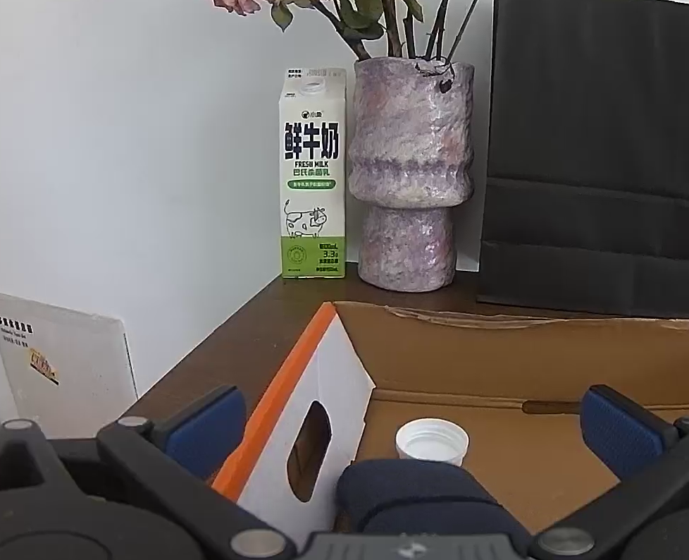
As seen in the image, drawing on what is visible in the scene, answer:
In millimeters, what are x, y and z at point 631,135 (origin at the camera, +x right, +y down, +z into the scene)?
(277, -141, 444)

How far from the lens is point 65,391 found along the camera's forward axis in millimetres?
967

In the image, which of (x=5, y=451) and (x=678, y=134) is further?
(x=678, y=134)

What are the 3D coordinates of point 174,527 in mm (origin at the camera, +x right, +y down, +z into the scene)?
(-24, 33, 63)

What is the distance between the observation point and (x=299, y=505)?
0.223m

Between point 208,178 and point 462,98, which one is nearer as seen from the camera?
point 462,98

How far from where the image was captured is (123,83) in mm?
709

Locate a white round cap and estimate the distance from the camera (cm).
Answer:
(431,438), 29.5 cm

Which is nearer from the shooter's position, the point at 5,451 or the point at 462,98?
the point at 5,451

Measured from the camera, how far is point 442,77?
0.474 meters

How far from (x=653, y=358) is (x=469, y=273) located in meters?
0.308

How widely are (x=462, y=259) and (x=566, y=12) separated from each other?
12.04 inches

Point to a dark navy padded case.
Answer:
[418, 497]

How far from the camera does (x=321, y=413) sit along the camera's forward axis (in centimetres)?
27.7

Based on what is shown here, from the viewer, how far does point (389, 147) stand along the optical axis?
0.503 m

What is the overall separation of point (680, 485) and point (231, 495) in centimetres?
15.5

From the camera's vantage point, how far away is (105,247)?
2.671 feet

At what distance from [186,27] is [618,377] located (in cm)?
67.4

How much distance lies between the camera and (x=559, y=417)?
1.080 feet
